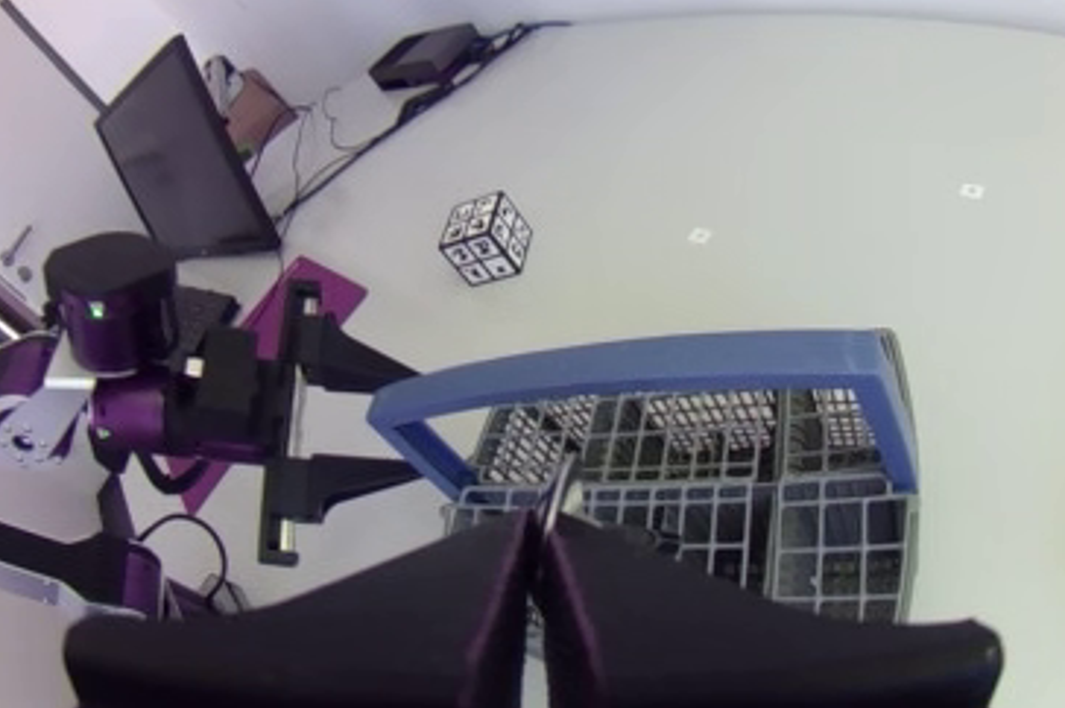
[request] I'm curious how wide the black-and-white patterned cube is.
[reply] roughly 8.3 centimetres
[request] What's the camera depth reading for the handle @ <729, 358>?
[reply] Looks like 19.7 centimetres.
[request] How far away from the viewer does the black-and-white patterned cube sit?
[reply] Approximately 60.7 centimetres.
